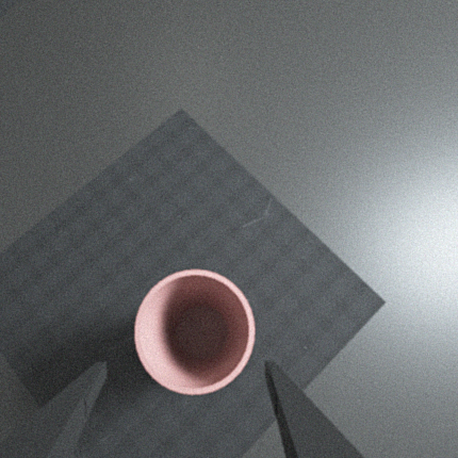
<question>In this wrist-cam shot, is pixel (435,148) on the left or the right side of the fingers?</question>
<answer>right</answer>
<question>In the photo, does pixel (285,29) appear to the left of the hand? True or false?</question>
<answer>False.</answer>
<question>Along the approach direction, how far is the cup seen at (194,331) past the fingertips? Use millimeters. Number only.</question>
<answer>158</answer>
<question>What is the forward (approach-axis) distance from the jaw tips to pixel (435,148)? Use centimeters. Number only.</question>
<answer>23.3</answer>
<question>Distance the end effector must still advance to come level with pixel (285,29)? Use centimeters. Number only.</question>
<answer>30.3</answer>
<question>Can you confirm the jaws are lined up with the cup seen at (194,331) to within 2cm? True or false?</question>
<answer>False.</answer>
